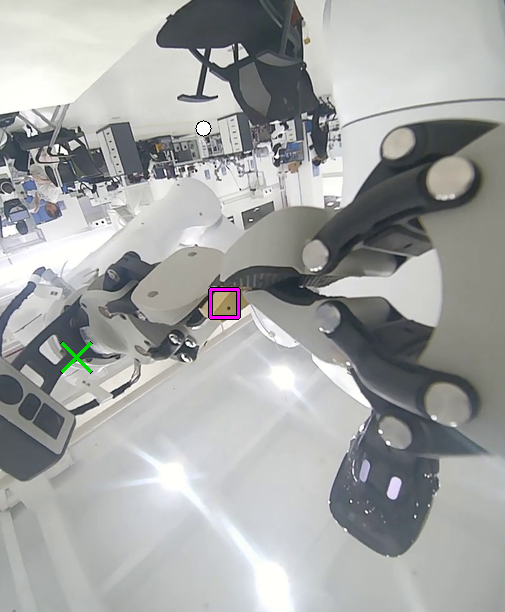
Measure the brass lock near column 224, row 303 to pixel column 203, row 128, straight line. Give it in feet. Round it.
19 ft
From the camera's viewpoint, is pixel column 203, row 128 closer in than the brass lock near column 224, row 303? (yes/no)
no
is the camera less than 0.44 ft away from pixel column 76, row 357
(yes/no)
no
